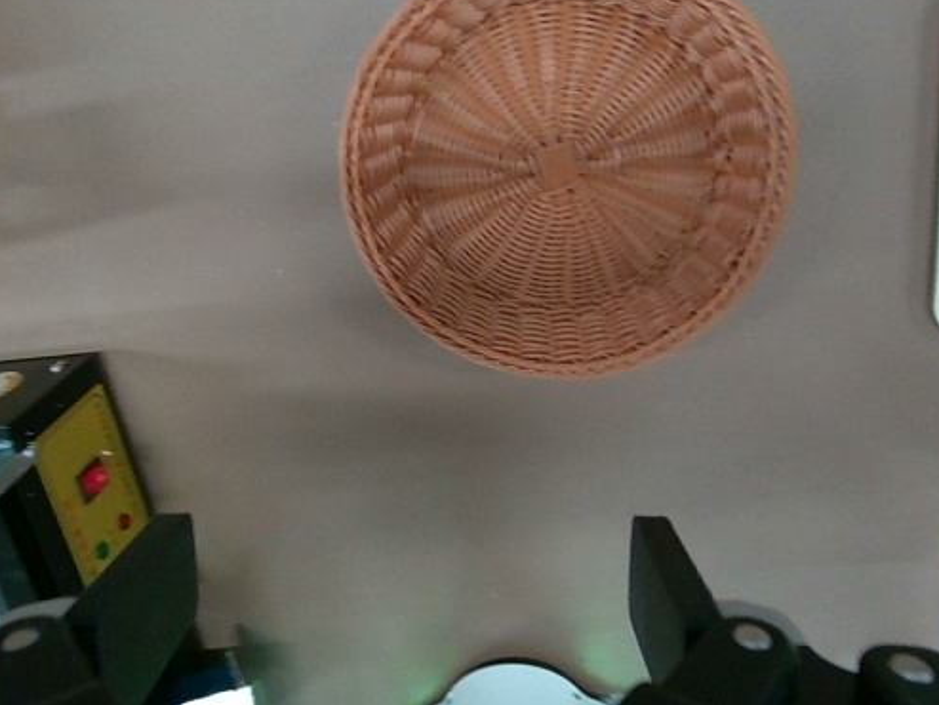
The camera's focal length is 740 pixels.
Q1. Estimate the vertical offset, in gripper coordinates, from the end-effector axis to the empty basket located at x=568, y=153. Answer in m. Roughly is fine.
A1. The gripper should go 0.09 m up.

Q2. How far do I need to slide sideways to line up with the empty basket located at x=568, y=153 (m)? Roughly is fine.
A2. 0.08 m to the right, approximately.

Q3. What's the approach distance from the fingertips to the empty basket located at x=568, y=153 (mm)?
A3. Roughly 371 mm ahead of the tips.

